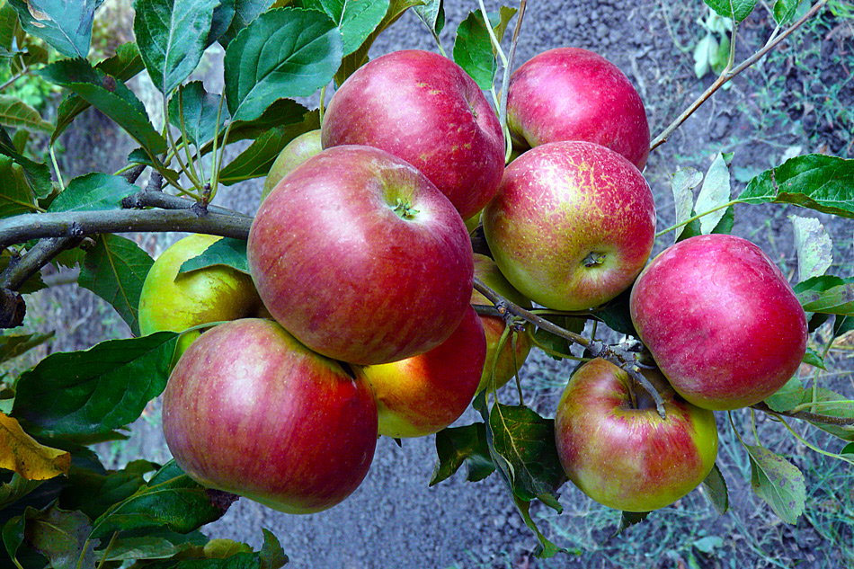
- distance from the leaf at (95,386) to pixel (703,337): 9.5 inches
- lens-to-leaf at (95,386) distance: 12.5 inches
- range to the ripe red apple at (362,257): 10.8 inches
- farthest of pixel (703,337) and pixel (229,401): pixel (703,337)
